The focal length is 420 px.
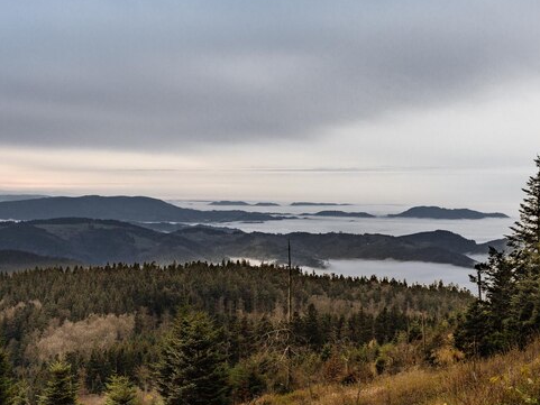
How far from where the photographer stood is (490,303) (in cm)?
2456

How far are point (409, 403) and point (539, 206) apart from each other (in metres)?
23.7

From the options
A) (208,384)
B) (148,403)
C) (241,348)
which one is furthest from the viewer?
(241,348)

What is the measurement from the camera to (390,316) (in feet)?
257

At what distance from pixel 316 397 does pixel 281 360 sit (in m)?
5.50

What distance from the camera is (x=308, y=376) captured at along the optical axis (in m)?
24.7

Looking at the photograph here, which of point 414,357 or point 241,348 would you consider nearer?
point 414,357

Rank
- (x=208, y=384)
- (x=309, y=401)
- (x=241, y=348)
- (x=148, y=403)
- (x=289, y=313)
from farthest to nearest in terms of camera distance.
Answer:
(x=241, y=348) > (x=148, y=403) > (x=289, y=313) > (x=208, y=384) > (x=309, y=401)

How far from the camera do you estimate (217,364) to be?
2004 centimetres

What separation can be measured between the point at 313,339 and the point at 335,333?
20.3ft

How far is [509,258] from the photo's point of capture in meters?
28.5

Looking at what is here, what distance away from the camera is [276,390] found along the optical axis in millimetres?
23332

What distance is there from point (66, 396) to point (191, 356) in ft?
21.6

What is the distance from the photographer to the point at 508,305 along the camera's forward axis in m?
23.7

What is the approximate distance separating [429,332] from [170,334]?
2897 cm

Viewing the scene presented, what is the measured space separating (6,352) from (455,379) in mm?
24610

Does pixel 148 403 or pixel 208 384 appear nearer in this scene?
pixel 208 384

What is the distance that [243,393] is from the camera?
2657cm

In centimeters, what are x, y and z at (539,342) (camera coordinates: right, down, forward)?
(604, 315, 903)

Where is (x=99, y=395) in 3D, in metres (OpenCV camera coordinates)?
(-27.19, 31.00, 68.92)

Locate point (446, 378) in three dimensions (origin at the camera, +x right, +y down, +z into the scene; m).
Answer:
(3.44, 3.44, 7.95)

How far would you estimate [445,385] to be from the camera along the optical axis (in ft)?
24.1

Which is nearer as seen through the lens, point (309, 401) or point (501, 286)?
point (309, 401)
